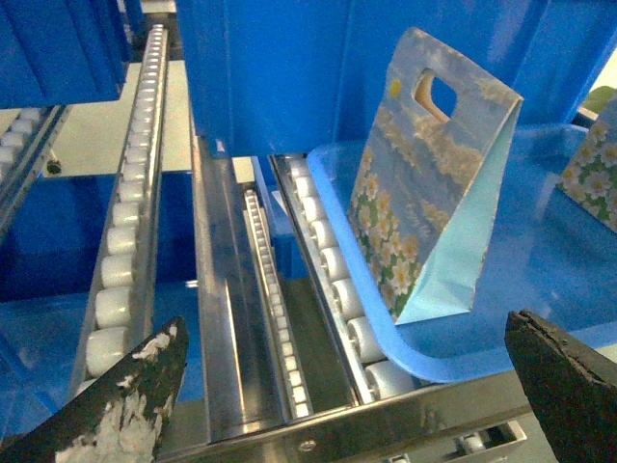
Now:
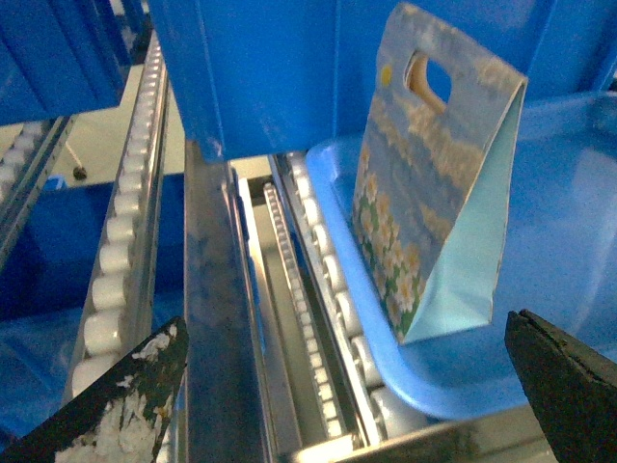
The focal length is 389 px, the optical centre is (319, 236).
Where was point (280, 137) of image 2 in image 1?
[280, 140]
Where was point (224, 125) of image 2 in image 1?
[233, 123]
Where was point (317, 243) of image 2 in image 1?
[315, 237]
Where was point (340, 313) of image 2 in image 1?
[338, 299]
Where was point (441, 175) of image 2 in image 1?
[442, 174]
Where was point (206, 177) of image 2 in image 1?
[212, 171]
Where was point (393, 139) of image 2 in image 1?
[398, 143]
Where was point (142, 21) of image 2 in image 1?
[140, 21]
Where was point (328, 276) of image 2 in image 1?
[326, 266]
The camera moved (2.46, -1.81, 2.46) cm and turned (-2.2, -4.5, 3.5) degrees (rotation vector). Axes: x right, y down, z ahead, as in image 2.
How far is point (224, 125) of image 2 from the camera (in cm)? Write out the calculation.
In image 1: (233, 123)
Lens distortion: small
Without the rotation = (233, 123) rotated by (2.2, 4.5, -3.5) degrees = (257, 113)
Parallax in x = 257 − 224 = 33 px
Pixels from centre = 257 − 319 = -62 px
Depth = (focal length × move right − pixels from centre × move ahead) ÷ parallax = (389 × 2.46 − (-62) × 2.46) ÷ 33 = (956.94 − (-152.52)) ÷ 33 = 1109.46 ÷ 33 = 33.6 cm
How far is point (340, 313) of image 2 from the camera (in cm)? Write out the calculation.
In image 1: (338, 299)
Lens distortion: small
Without the rotation = (338, 299) rotated by (2.2, 4.5, -3.5) degrees = (372, 282)
Parallax in x = 372 − 340 = 32 px
Pixels from centre = 372 − 319 = 53 px
Depth = (focal length × move right − pixels from centre × move ahead) ÷ parallax = (389 × 2.46 − 53 × 2.46) ÷ 32 = (956.94 − 130.38) ÷ 32 = 826.56 ÷ 32 = 25.8 cm
